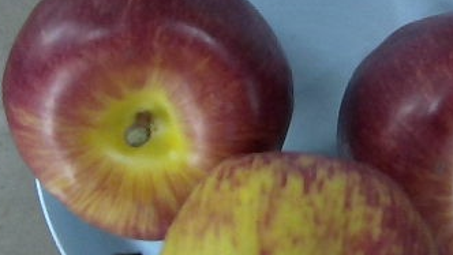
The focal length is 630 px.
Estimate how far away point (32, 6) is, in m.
0.224
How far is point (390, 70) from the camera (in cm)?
17.2
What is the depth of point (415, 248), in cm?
11.8
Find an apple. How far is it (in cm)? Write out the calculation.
Position in the image: (146, 74)
Edges: (33, 171), (251, 5)
Span in pixels = √((251 - 33)² + (171 - 5)²) = 274 px
Actual span ≈ 7.1 cm
Distance = focal length × actual span / span in pixels = 630 × 7.1 / 274 = 16.3 cm
